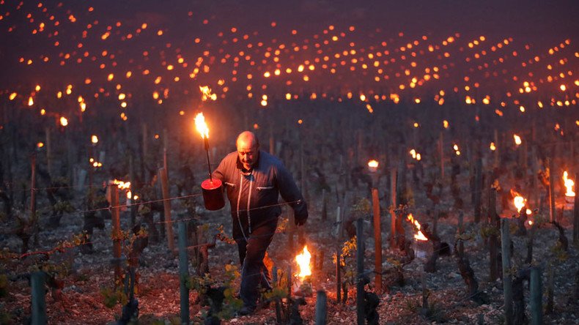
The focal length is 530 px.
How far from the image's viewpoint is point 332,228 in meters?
13.7

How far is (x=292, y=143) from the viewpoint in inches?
1287

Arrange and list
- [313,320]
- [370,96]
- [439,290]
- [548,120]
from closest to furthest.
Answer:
[313,320]
[439,290]
[548,120]
[370,96]

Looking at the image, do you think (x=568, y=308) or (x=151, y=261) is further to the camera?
(x=151, y=261)

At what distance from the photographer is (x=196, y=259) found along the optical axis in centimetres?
845

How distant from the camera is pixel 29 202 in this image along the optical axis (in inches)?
656

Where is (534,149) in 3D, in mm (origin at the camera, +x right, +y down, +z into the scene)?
(7821, -409, 16797)

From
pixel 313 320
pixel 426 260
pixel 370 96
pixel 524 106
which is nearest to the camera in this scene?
pixel 313 320

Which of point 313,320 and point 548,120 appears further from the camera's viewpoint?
point 548,120

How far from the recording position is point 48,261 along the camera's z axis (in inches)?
303

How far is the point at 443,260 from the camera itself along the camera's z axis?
407 inches

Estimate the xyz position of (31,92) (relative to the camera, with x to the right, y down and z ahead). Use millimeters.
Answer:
(-24251, -6589, 49562)

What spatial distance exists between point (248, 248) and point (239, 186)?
0.85m

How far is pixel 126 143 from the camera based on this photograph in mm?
30734

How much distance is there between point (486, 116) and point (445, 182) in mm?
33317

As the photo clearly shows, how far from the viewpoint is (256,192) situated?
23.2 ft

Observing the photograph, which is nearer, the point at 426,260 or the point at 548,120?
the point at 426,260

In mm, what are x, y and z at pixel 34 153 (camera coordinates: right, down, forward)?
(-6077, -219, 12562)

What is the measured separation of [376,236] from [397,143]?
25.3 meters

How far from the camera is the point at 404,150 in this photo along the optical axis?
2502 cm

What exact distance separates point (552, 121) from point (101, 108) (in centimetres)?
4046

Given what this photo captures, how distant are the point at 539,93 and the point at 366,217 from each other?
4188cm

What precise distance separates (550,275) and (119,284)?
6115 mm
